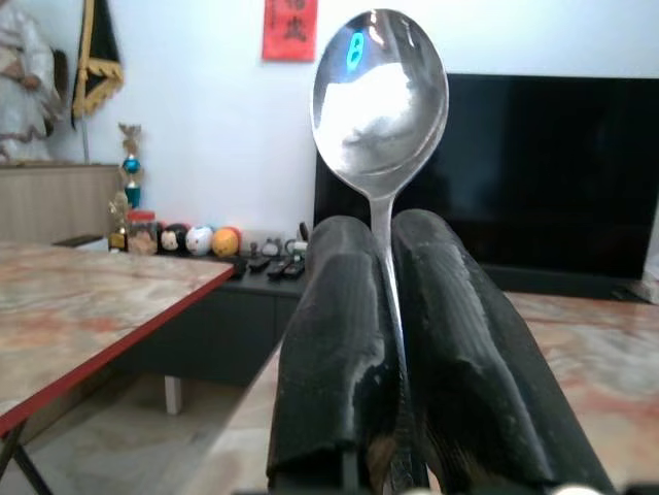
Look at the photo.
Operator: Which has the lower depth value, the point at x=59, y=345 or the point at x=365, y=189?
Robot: point at x=365, y=189
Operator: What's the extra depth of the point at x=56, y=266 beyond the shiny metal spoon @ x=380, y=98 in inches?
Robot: 29.8
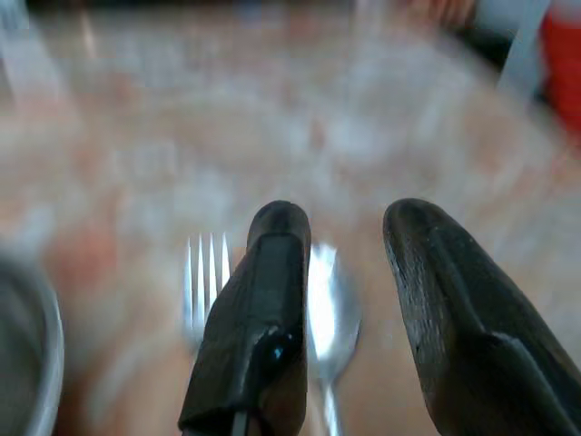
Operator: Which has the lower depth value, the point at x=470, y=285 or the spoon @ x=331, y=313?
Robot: point at x=470, y=285
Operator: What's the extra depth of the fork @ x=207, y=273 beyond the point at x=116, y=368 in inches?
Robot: 1.1
